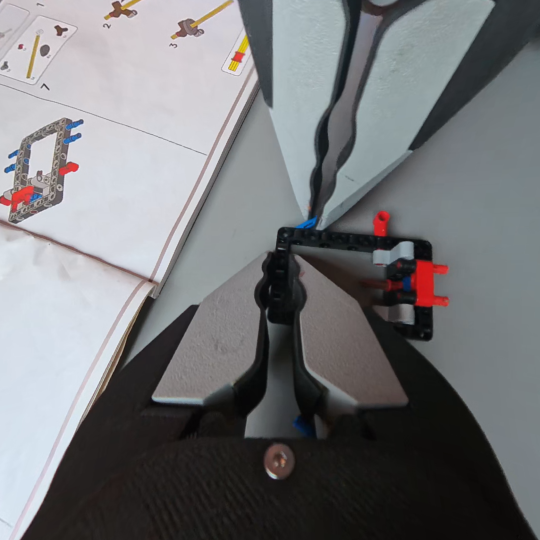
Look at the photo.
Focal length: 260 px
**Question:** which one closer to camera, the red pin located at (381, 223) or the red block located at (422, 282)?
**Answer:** the red block

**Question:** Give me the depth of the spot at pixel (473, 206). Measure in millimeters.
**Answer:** 159 millimeters

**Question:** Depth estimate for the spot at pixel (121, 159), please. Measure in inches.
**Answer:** 6.6 inches

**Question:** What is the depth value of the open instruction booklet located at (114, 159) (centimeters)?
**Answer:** 16.9 centimeters

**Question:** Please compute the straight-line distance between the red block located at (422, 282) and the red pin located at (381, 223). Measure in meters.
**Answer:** 0.043 meters

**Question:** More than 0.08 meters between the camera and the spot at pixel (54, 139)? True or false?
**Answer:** true

